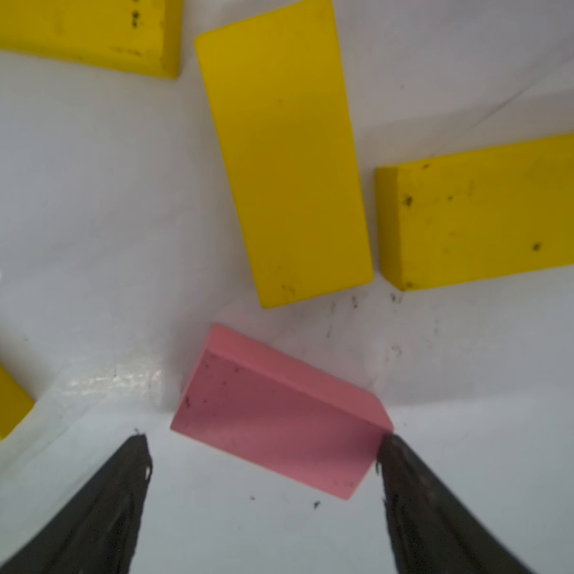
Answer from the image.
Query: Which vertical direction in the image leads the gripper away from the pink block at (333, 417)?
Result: down
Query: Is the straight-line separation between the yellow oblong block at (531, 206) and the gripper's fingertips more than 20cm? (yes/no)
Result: No.
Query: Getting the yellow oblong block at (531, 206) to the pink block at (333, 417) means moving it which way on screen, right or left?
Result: left
